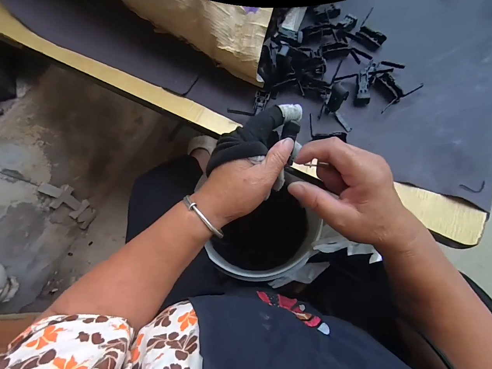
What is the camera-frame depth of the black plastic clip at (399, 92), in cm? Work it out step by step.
Opposite edges: (380, 112), (423, 84)
Real size across the line of sight ≈ 7.6 cm
Size in the image = sqrt((423 - 380)^2 + (112 - 84)^2) = 51 px
Focal length ≈ 240 px
Distance = focal length * real size / size in the image = 240 * 7.6 / 51 = 35.8 cm
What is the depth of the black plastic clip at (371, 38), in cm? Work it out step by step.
Opposite edges: (359, 28), (383, 43)
Real size across the line of sight ≈ 4.6 cm
Size in the image = sqrt((383 - 359)^2 + (43 - 28)^2) = 28 px
Distance = focal length * real size / size in the image = 240 * 4.6 / 28 = 39.4 cm
